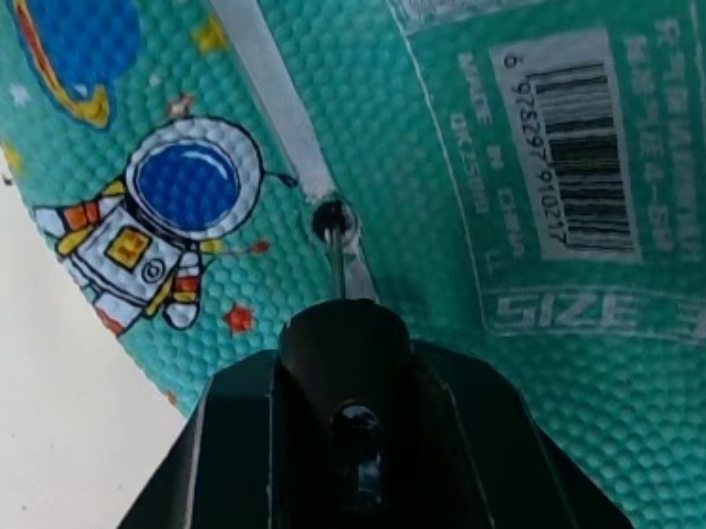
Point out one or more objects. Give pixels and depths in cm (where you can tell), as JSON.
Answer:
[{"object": "needle", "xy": [336, 263]}, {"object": "barcode label", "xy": [584, 138], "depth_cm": 8.9}]

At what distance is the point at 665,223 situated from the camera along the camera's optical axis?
0.09 metres

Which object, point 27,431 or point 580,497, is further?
point 27,431

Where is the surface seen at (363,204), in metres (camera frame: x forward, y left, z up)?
(0.104, -0.001, 0.008)

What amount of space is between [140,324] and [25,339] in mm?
36

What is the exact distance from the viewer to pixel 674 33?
0.08 meters

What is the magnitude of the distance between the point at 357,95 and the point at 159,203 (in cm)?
3.2

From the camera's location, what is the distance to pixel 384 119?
98 millimetres

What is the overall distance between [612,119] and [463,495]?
45 mm

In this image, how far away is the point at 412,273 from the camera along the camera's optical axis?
107 mm

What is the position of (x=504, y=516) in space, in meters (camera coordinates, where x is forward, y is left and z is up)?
(0.065, -0.013, -0.022)

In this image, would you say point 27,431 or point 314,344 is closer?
point 314,344

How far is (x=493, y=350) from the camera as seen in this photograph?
107 millimetres

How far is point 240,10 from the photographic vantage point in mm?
95

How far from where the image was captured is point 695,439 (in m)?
0.10

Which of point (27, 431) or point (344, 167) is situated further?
point (27, 431)

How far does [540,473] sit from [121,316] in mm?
71

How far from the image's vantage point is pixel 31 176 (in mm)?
108
